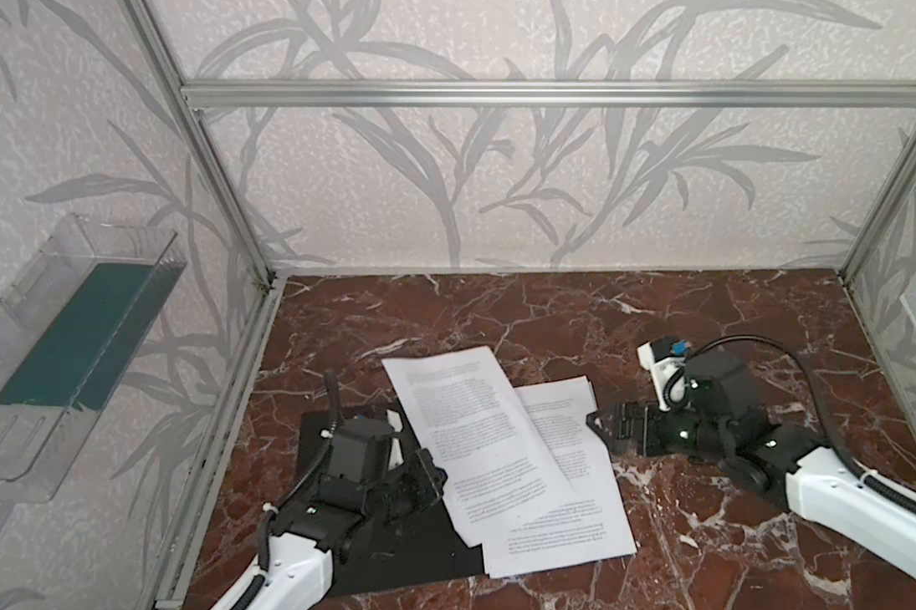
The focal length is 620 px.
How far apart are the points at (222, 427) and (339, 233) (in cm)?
41.6
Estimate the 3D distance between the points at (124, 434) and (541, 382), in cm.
63.2
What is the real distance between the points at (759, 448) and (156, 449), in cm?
85.8
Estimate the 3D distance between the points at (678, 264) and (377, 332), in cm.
62.5
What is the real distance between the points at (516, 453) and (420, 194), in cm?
51.0
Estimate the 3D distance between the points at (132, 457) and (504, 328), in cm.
61.4
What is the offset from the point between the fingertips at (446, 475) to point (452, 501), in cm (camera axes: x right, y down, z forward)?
1.0, 3.2, -1.8
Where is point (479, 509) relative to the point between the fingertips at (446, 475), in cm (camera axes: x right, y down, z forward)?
4.6, 5.1, 0.9
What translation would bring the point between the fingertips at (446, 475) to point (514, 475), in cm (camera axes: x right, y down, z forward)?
9.4, 1.7, 6.9
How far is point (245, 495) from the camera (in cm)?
93.7
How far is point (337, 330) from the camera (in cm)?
114.9
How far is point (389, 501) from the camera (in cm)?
71.2
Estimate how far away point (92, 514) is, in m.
0.81
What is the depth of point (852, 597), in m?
0.85
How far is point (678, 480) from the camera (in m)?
0.96
